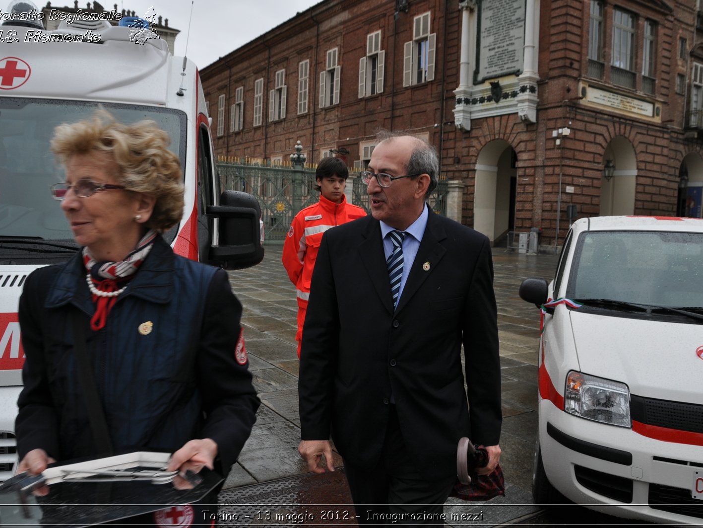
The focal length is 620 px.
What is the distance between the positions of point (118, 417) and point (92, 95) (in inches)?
101

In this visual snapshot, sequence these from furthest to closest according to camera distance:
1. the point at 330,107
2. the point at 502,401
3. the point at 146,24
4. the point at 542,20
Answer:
the point at 330,107, the point at 542,20, the point at 502,401, the point at 146,24

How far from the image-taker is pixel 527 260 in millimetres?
20702

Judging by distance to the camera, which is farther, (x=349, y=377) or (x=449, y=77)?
(x=449, y=77)

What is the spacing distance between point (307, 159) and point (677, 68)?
1876cm

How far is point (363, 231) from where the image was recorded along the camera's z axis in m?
2.38

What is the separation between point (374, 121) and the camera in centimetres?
3012

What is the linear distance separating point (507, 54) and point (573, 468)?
2304 centimetres

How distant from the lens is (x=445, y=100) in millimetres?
26308

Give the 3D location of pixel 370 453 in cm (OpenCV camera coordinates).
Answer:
(7, 67, 216)

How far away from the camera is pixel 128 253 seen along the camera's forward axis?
5.41 ft

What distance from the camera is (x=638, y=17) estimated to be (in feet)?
80.0

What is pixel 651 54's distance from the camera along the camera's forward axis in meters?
25.2

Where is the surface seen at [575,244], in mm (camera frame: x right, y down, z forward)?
(1629, -141, 4486)

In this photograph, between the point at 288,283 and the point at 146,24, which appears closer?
the point at 146,24

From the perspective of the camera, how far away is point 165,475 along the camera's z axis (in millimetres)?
1465

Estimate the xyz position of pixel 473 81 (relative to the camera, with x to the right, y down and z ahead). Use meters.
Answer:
(4.96, -7.40, 25.05)

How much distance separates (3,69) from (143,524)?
300 centimetres

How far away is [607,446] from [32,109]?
353 centimetres

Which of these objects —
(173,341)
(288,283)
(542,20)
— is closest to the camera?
(173,341)

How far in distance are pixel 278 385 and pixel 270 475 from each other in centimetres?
190

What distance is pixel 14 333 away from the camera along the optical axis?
8.31ft

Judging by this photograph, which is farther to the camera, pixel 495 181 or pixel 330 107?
pixel 330 107
